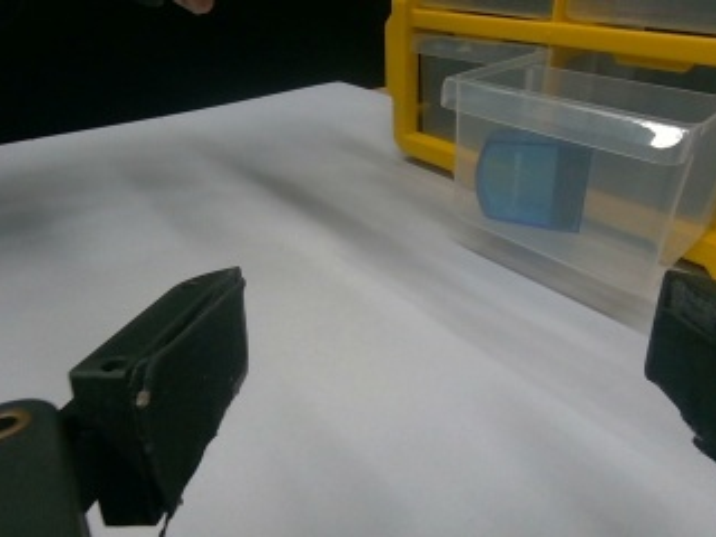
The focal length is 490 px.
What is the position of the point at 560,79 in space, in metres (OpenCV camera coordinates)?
(0.114, -0.106, 0.263)

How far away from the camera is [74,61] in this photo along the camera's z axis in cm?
53.4

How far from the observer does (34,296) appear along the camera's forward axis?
0.927ft

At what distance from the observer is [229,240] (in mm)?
324

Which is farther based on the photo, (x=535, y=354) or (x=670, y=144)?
(x=535, y=354)

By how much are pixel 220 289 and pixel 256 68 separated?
24.23 inches

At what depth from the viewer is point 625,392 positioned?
0.637 feet

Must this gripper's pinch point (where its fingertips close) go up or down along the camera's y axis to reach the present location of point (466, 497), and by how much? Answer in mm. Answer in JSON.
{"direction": "down", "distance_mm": 71}

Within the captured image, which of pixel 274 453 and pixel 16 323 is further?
pixel 16 323

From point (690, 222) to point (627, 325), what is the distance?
2.23 inches

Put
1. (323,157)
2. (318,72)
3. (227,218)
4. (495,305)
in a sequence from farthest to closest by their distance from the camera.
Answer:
(318,72) → (323,157) → (227,218) → (495,305)

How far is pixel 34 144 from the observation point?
0.510 m

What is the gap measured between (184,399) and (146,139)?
0.488 metres

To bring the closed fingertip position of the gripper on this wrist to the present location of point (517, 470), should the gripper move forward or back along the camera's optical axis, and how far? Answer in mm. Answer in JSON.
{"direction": "forward", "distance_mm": 57}

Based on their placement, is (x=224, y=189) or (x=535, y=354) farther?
(x=224, y=189)

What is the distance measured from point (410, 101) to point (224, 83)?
324 millimetres

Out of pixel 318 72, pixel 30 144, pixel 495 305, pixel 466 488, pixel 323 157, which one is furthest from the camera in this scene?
pixel 318 72

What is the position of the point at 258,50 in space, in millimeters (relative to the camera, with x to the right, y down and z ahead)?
(-126, -279, 632)

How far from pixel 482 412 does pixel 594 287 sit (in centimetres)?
11.3

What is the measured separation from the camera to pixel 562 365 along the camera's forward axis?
210mm

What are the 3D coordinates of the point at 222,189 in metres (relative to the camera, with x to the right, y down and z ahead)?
(-0.106, -0.063, 0.394)

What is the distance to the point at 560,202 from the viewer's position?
0.224 meters

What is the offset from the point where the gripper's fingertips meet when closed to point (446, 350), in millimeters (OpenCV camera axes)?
(23, 31, 112)

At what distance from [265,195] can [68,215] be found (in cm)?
13.9

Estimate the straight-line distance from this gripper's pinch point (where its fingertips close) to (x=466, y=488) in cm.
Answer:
8.9

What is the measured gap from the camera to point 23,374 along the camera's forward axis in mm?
229

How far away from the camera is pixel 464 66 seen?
0.346 meters
